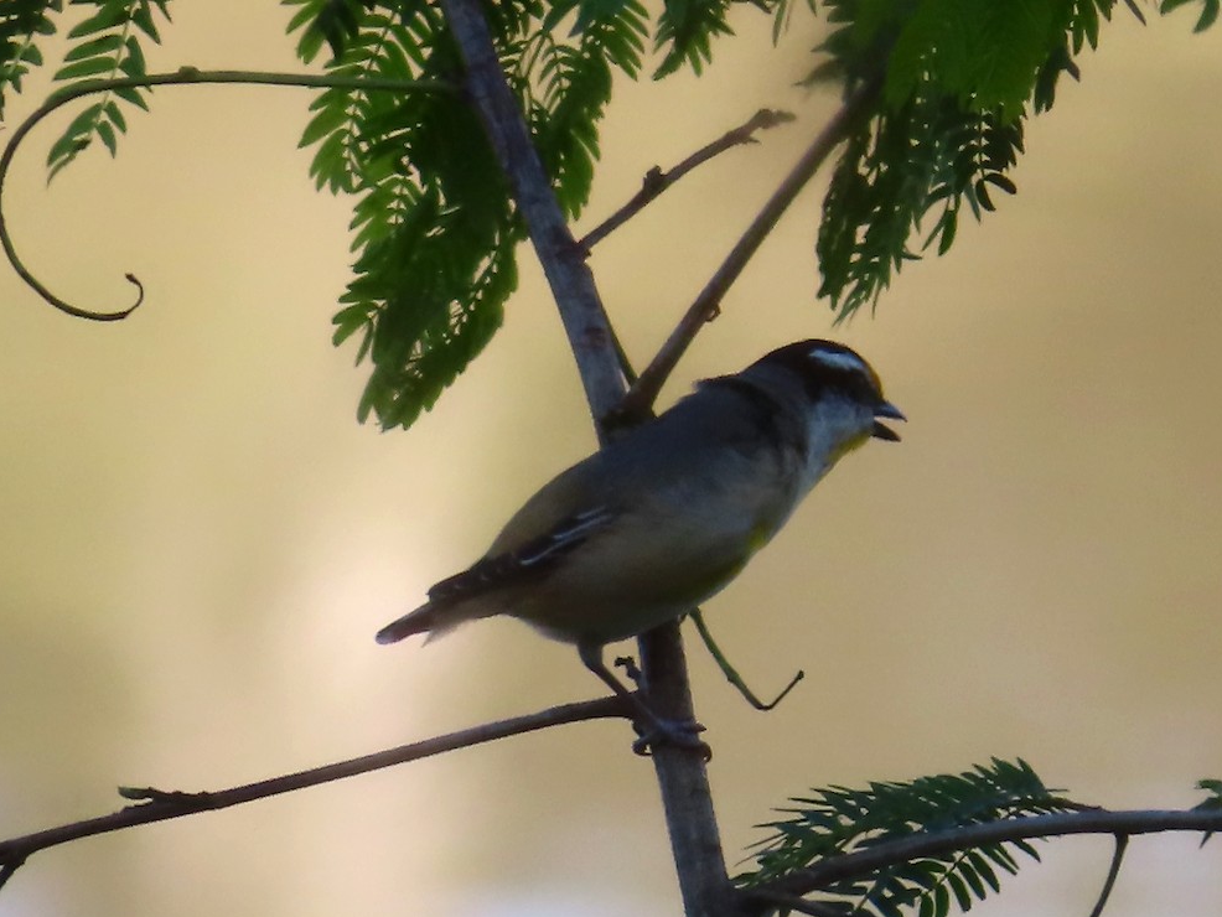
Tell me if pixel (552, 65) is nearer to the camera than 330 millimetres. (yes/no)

no

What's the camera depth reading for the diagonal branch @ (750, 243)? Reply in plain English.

387 millimetres from the camera.

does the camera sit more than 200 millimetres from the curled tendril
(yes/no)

yes

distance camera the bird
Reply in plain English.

Around 463 millimetres.

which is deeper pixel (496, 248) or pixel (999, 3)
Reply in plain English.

Probably pixel (496, 248).

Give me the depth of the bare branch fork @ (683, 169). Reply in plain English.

The camera is 415 millimetres from the bare branch fork @ (683, 169).

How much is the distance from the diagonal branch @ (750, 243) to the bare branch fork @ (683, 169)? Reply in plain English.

About 35 millimetres.

